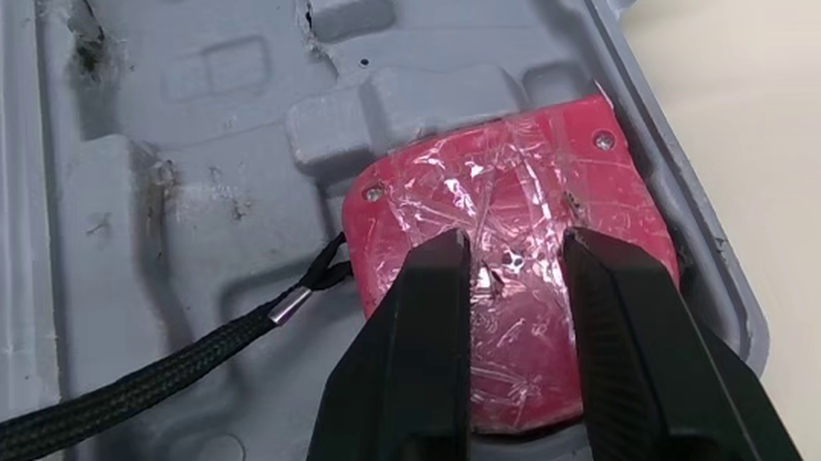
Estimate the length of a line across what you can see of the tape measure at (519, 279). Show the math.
Real span ≈ 5.5 cm
Edges: (475, 126), (560, 422)
Span in the image = √((560 − 475)² + (422 − 126)²) = 308 px
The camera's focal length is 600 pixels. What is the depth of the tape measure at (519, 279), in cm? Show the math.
Depth = focal length × real span ÷ span in the image = 600 × 5.5 ÷ 308 = 10.7 cm
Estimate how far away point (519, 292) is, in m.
0.102
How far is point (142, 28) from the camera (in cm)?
13.9
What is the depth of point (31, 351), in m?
0.100
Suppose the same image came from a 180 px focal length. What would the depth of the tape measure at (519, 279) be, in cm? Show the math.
Depth = focal length × real span ÷ span in the image = 180 × 5.5 ÷ 308 = 3.2 cm
